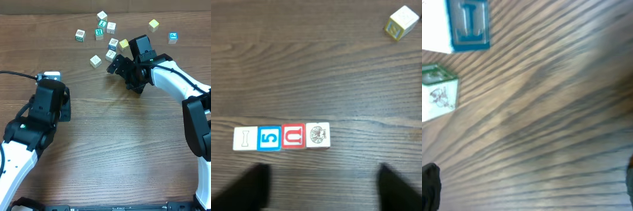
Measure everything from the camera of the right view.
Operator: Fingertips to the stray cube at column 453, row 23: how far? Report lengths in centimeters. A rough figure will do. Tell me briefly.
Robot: Something like 9 cm.
